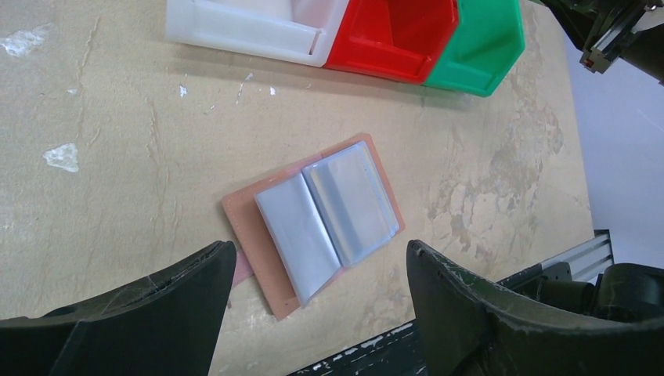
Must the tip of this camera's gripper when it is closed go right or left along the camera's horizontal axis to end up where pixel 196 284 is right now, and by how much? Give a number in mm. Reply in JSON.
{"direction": "left", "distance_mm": 37}

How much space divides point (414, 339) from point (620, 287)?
0.25 m

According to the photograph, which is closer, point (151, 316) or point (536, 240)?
point (151, 316)

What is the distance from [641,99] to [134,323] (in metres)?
0.77

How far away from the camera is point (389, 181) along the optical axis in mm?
346

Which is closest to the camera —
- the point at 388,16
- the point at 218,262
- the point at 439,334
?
the point at 439,334

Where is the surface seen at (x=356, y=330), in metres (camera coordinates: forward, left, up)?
(0.305, -0.018, -0.126)

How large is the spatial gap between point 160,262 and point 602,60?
1.155 feet

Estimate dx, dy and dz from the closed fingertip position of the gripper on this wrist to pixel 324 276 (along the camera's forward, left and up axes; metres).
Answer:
(0.128, 0.002, -0.045)

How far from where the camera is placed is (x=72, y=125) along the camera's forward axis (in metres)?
0.20

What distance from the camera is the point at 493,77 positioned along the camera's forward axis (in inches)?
15.40

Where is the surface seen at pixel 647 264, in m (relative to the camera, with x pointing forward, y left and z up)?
(0.594, -0.554, -0.130)

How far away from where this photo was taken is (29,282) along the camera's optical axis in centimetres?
18.6

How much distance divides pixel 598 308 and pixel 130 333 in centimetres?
46.9

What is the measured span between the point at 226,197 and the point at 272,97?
94 millimetres

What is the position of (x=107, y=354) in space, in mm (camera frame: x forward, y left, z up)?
(64, 44, -32)

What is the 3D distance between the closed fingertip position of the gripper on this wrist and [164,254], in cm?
13.4

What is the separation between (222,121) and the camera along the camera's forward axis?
256 millimetres

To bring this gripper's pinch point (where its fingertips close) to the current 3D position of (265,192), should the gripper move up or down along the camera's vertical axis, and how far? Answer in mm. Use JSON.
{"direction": "up", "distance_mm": 24}

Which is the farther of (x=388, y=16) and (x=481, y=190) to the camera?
(x=481, y=190)

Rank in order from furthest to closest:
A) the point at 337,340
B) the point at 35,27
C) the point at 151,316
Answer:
the point at 337,340 → the point at 35,27 → the point at 151,316

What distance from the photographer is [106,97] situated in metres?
0.21

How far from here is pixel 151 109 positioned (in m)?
0.23

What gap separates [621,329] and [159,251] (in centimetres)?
24.0

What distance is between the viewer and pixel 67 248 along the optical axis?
19.7 cm

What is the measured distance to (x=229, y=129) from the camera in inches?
10.15
